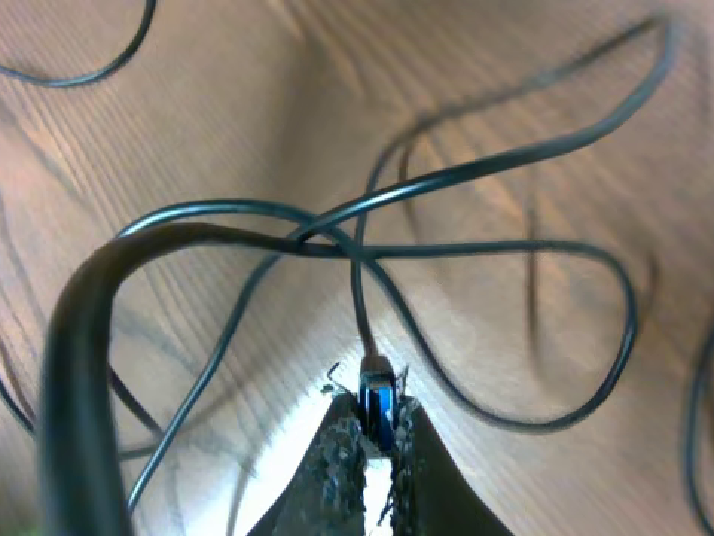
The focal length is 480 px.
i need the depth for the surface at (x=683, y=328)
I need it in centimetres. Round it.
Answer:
Approximately 22 cm.
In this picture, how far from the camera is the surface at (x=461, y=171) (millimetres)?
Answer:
Depth: 268 mm.
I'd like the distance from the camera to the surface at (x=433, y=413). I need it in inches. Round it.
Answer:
I'd estimate 10 in.
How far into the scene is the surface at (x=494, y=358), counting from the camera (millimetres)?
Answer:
I'd estimate 244 mm.
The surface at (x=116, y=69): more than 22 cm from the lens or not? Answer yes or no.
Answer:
Yes.
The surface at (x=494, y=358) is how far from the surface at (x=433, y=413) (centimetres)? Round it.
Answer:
Somewhere around 4 cm.
